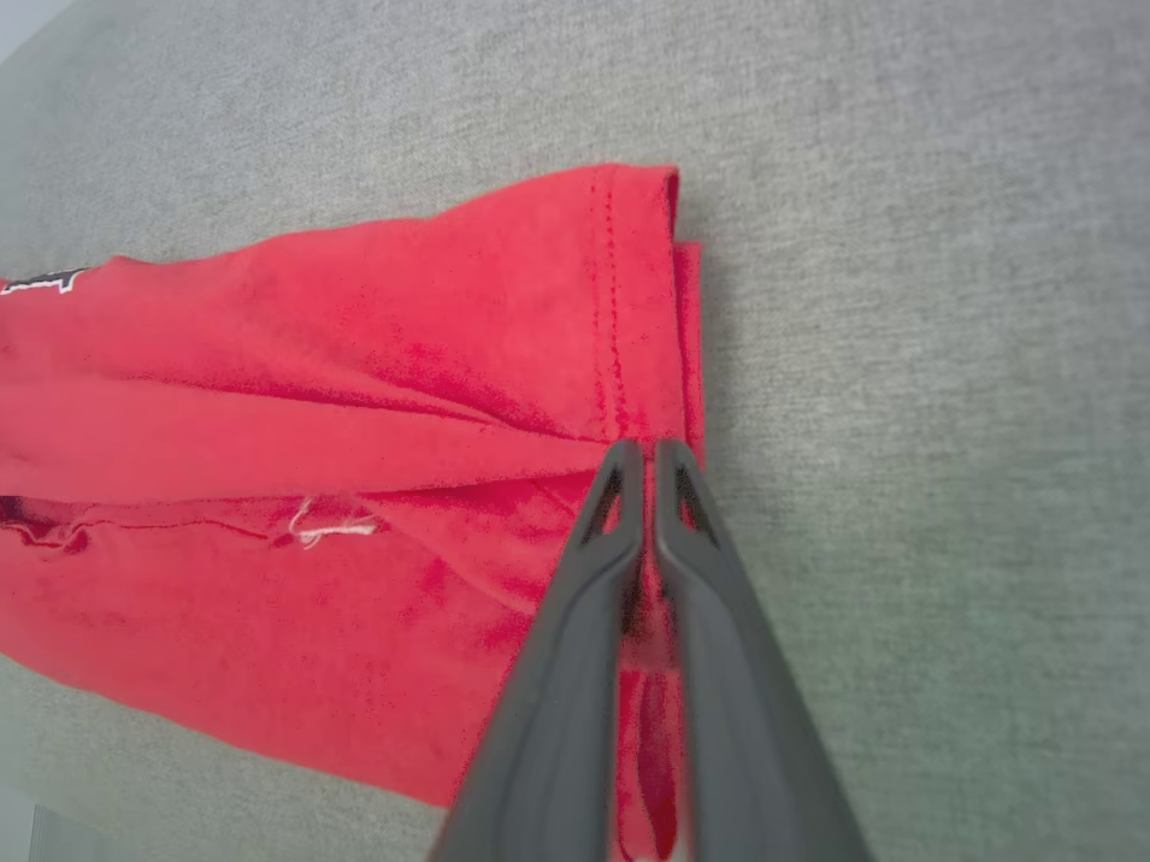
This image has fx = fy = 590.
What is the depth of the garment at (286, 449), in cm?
16.9
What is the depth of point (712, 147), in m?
0.135
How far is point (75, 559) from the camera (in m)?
0.203
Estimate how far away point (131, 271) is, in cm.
20.4
